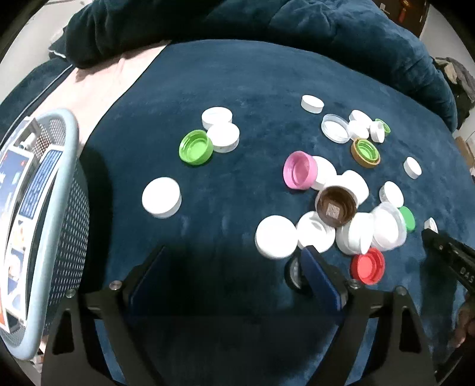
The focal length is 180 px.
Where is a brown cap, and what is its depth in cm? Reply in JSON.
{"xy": [335, 206], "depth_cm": 11.9}
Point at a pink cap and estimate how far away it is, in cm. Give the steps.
Pixel: (298, 174)
Opposite edges: (300, 150), (300, 190)
Size in the image = 190 - 150 = 40 px
True size: about 3.1 cm
Distance = focal length * true size / size in the image = 180 * 3.1 / 40 = 13.9 cm
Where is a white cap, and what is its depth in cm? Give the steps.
Pixel: (276, 236)
Opposite edges: (276, 215), (276, 259)
Size in the image = 259 - 215 = 44 px
True size: about 3.0 cm
Distance = focal length * true size / size in the image = 180 * 3.0 / 44 = 12.3 cm
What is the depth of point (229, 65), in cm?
25.4
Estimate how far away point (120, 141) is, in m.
0.170
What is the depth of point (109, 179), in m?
0.147
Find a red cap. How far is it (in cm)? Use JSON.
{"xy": [367, 266], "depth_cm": 10.8}
